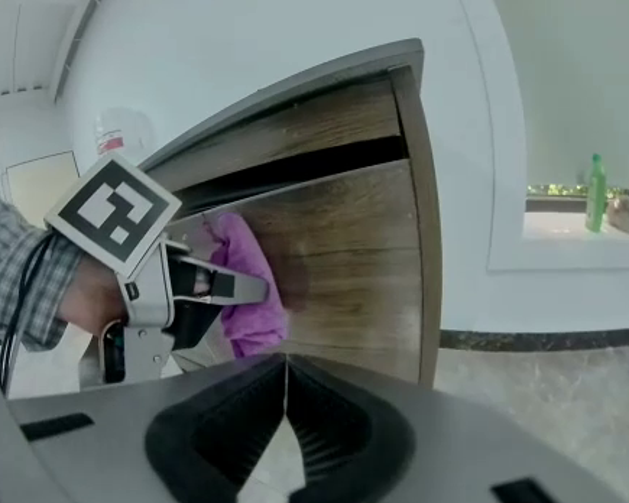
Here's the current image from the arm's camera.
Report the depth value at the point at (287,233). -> Approximately 23.7 cm.
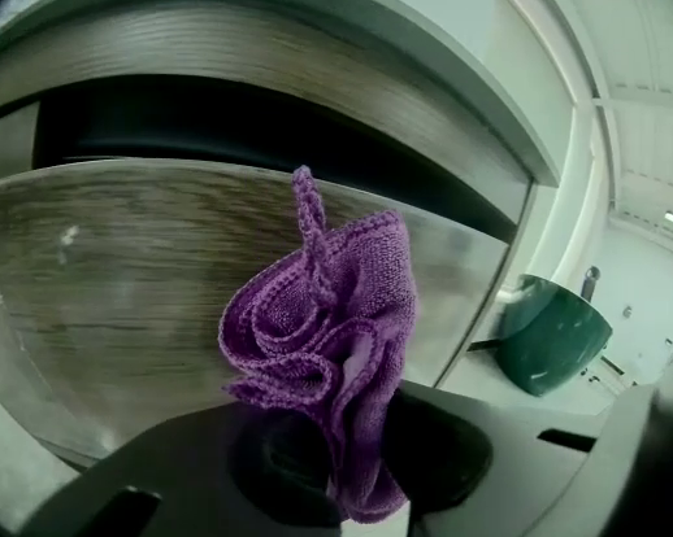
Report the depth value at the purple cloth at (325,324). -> Approximately 8.0 cm.
